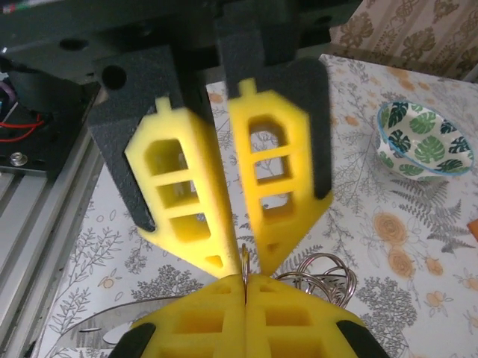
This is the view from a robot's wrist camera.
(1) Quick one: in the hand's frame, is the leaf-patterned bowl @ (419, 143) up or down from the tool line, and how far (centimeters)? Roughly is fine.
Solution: You'd move 5 cm down.
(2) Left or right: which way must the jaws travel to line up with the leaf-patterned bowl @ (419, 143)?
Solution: Right, I think.
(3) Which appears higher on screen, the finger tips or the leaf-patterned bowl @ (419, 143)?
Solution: In the photo, the leaf-patterned bowl @ (419, 143) appears higher than the finger tips.
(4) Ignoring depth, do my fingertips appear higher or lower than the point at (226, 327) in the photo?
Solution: In the photo, the fingertips appear higher than the point at (226, 327).
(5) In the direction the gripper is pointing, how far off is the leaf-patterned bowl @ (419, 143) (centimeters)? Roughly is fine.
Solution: The leaf-patterned bowl @ (419, 143): 31 cm.
